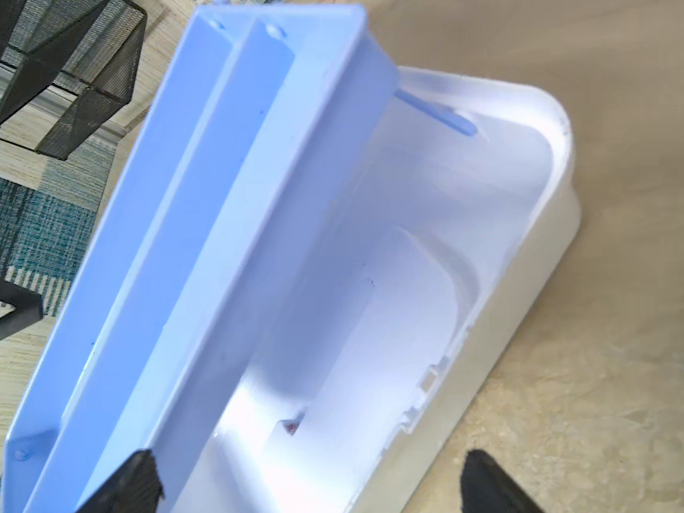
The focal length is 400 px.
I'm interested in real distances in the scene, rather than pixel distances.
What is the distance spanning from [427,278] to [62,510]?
18.2 cm

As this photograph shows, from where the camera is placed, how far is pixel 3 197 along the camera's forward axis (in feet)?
2.25

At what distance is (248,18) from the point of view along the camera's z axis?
0.16 metres

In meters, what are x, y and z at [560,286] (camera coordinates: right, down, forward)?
(0.086, 0.011, 0.170)

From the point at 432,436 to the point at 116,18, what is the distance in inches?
23.06

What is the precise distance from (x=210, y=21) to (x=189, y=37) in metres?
0.01

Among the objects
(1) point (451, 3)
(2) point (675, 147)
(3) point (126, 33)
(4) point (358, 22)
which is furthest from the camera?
(3) point (126, 33)

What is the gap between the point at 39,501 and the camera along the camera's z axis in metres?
0.15

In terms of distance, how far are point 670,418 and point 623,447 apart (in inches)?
0.65

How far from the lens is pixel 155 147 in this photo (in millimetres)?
182

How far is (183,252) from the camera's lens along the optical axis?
16.5cm

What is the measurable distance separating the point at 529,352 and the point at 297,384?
0.429 feet

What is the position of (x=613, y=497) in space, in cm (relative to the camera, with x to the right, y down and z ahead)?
(8.9, 7.5, 14.4)

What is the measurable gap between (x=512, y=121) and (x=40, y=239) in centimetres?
86.6

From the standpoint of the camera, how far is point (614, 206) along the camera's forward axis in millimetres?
166

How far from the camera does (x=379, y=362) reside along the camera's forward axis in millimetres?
214

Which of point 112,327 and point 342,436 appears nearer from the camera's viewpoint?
point 112,327

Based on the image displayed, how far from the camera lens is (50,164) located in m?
0.75

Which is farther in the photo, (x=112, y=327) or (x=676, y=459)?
(x=112, y=327)

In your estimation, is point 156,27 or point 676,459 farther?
point 156,27

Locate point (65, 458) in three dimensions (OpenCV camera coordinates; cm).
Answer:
(-11.1, 7.6, 15.5)

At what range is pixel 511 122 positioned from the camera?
0.14 m

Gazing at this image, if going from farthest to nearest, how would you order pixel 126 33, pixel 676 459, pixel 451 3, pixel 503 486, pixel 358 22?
pixel 126 33
pixel 451 3
pixel 676 459
pixel 358 22
pixel 503 486
